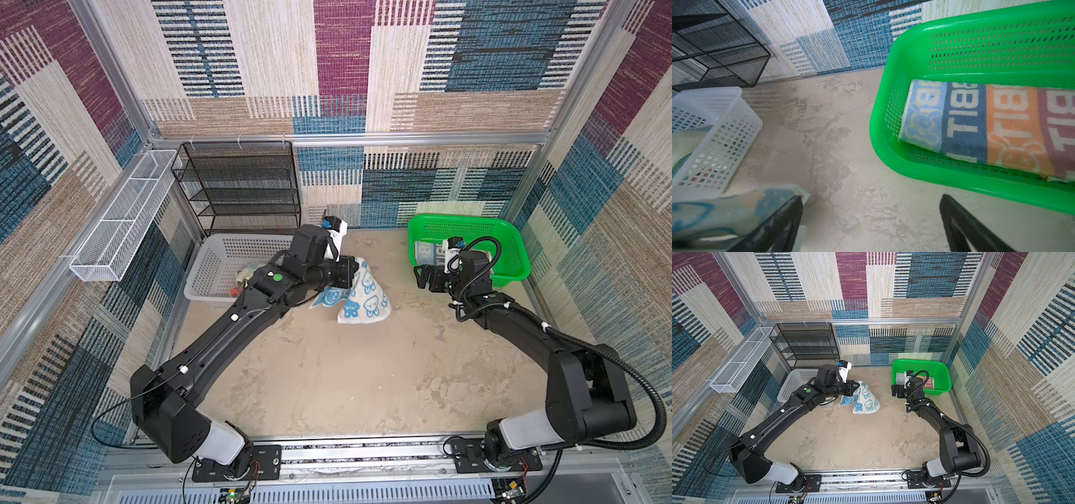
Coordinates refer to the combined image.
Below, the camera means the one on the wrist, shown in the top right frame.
How much left-right adjustment before the fingers are lined up with the green basket at [977, 19]?
(A) 17.8 centimetres right
(B) 17.8 centimetres left

A

If the hand keeps moving straight where it points, how far until the fingertips are level with the green basket at [977, 19]?
(A) 36.1 centimetres
(B) 21.6 centimetres
(C) 12.9 centimetres

B

